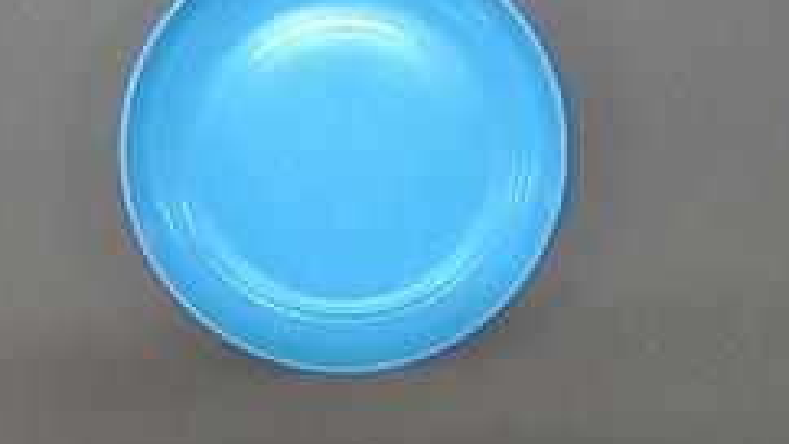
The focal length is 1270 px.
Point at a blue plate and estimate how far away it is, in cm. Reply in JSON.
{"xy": [340, 125], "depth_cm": 56.9}
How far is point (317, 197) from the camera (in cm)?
57.2
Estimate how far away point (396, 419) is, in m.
0.591
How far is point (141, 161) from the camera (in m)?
0.561
